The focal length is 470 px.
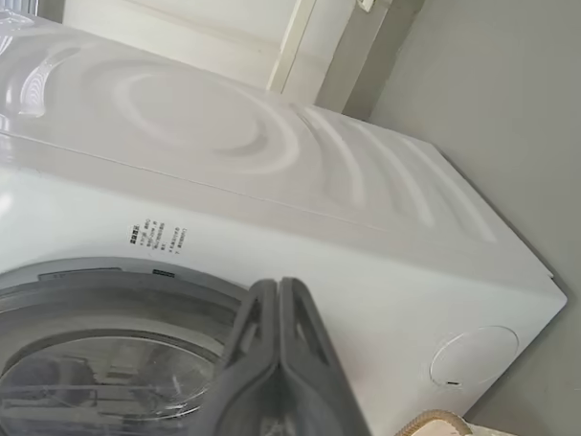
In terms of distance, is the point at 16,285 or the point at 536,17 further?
the point at 536,17

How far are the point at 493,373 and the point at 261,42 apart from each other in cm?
103.7

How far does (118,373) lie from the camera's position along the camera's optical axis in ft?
1.69

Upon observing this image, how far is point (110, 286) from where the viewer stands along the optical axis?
41.0cm

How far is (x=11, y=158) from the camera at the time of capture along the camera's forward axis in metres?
0.38

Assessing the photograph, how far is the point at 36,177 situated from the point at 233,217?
0.17 metres

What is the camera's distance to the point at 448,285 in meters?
0.50

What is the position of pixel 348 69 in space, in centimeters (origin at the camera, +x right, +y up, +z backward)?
(14.4, 37.3, -123.2)

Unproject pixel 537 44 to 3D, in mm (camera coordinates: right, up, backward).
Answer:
(356, 250, -716)

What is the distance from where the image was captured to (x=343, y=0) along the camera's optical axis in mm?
1293

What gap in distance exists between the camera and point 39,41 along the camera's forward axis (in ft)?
2.05

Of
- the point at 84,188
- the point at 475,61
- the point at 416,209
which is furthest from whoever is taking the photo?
the point at 475,61

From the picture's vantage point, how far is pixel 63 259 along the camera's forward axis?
40.7cm

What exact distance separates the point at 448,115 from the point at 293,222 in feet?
1.78

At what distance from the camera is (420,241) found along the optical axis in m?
0.54

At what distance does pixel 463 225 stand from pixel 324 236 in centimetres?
25.2

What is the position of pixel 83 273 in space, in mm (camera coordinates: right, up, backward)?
(-188, -50, -414)

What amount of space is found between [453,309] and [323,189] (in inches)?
7.89

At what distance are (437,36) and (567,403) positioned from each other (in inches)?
29.47

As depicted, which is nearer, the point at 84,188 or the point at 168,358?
the point at 84,188

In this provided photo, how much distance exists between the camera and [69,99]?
52.1cm

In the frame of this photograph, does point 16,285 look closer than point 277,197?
Yes

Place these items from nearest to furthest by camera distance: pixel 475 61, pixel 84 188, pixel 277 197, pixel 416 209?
pixel 84 188 → pixel 277 197 → pixel 416 209 → pixel 475 61
